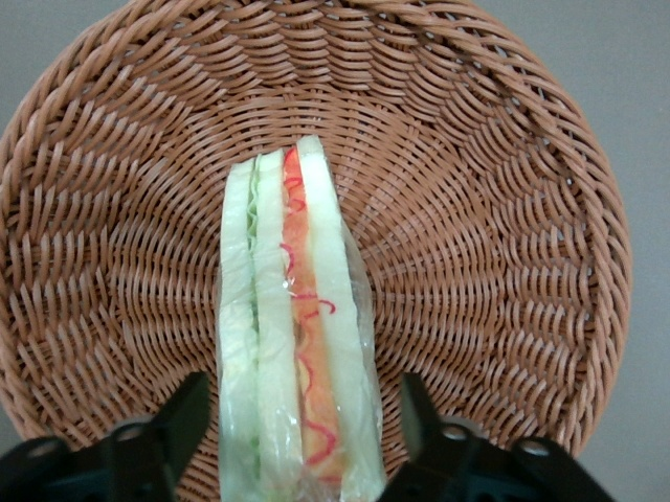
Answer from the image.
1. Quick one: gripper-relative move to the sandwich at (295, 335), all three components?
Left 2 millimetres / up 31 millimetres / back 25 millimetres
